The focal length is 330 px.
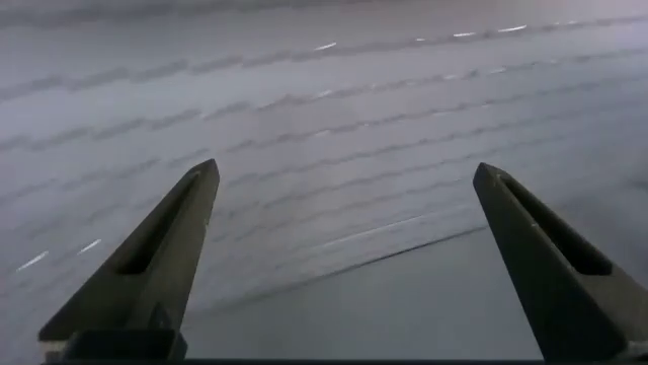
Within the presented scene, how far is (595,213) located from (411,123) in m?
0.312

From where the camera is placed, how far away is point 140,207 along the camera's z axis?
0.223 metres

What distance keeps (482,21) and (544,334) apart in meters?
0.217

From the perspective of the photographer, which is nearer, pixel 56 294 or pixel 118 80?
pixel 118 80

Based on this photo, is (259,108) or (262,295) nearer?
(259,108)

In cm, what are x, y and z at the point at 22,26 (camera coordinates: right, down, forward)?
(-13.6, -7.3, 15.0)

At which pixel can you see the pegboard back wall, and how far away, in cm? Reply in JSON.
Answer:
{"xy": [334, 112], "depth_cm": 23.3}

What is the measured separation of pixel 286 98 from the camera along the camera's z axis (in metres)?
0.215

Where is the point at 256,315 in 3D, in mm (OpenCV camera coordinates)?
(-61, 114, 297)

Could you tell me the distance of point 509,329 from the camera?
291 millimetres

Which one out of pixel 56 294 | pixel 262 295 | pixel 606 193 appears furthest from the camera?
pixel 606 193

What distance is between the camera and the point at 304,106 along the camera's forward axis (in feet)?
0.730

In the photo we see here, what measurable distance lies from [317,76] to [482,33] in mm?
126

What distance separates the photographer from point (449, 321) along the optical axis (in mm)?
296

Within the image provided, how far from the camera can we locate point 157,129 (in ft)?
0.649

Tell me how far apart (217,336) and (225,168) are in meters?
0.151

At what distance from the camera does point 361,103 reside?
9.31 inches

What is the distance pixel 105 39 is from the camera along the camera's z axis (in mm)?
164
